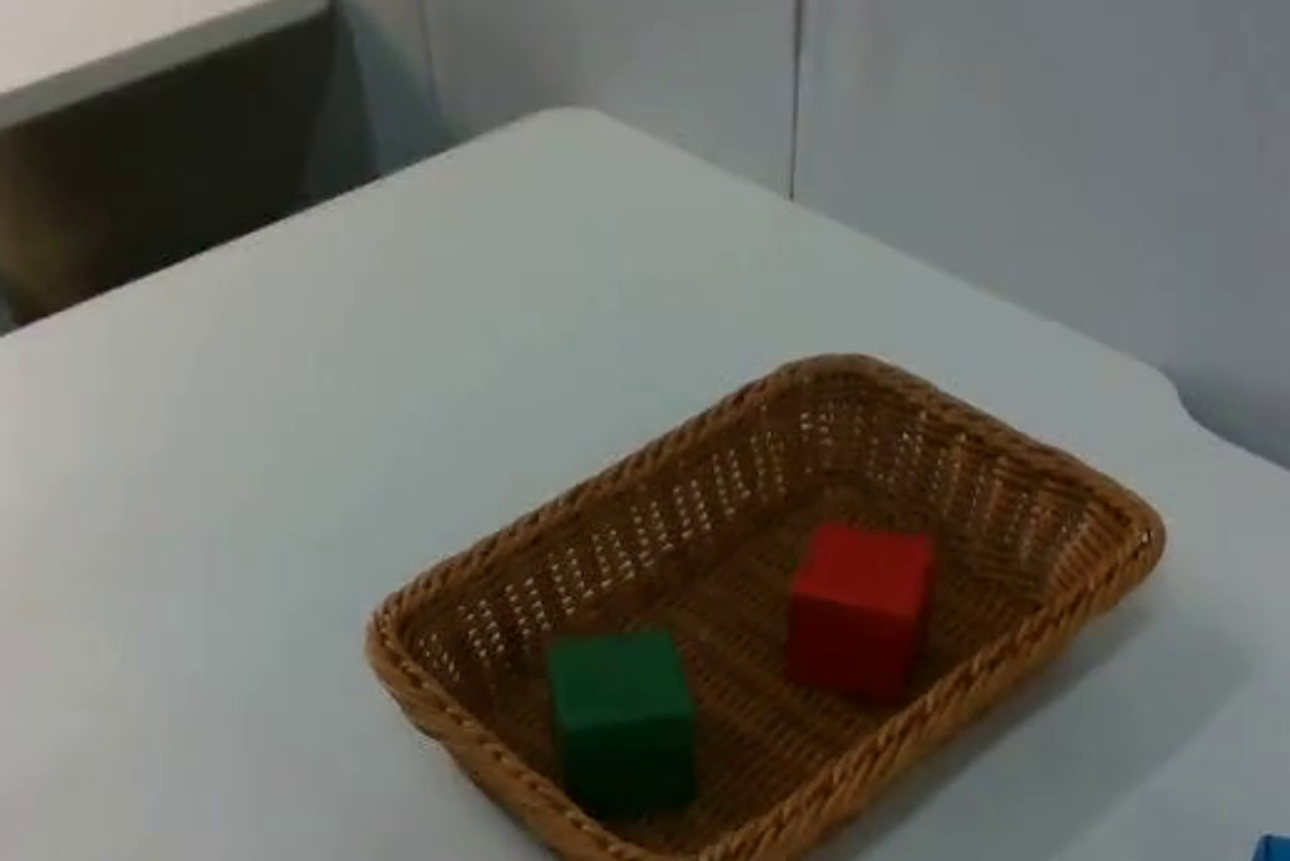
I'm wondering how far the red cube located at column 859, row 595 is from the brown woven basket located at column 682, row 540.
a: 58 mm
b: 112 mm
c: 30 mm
b
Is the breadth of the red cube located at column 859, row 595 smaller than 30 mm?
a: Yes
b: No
b
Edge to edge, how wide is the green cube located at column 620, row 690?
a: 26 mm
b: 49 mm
b
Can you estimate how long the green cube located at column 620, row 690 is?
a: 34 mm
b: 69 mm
b
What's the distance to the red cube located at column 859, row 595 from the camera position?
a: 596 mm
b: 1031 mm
a
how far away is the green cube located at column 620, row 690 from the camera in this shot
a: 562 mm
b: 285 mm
a
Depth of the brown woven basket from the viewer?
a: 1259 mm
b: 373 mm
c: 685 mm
c
